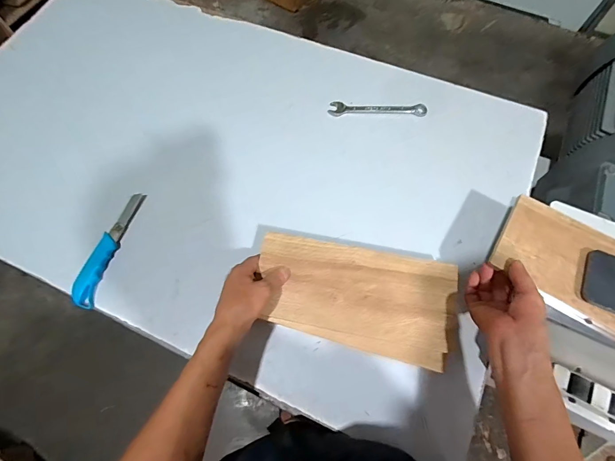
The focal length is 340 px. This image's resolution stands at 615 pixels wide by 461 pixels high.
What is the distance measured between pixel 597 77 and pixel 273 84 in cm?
74.2

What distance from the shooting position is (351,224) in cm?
79.3

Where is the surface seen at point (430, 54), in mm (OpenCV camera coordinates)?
(726, -1040, 2018)

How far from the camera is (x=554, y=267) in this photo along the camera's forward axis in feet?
1.55

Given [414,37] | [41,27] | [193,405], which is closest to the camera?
[193,405]

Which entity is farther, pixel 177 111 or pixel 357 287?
pixel 177 111

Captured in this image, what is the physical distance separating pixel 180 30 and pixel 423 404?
3.042 ft

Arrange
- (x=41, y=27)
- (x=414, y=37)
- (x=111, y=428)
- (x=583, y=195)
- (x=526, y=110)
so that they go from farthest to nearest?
(x=414, y=37) → (x=111, y=428) → (x=41, y=27) → (x=526, y=110) → (x=583, y=195)

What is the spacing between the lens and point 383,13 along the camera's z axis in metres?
2.05

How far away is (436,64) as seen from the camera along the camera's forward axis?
2022 mm

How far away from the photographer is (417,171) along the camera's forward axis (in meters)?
0.75

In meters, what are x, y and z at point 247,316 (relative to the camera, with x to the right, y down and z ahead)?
(-0.077, 0.111, 0.440)

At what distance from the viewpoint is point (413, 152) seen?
0.75 meters

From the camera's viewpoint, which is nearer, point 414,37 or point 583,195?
point 583,195

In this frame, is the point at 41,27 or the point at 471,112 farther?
the point at 41,27

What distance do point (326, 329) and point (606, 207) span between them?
1.607 ft

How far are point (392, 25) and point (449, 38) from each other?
342mm

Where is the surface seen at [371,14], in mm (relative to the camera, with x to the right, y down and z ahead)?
(388, -1298, 2057)

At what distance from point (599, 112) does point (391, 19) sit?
165.5 centimetres

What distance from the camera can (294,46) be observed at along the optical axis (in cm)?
77.8

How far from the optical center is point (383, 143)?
760 millimetres

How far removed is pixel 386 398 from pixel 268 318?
0.699 ft

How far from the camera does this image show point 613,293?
17.38 inches
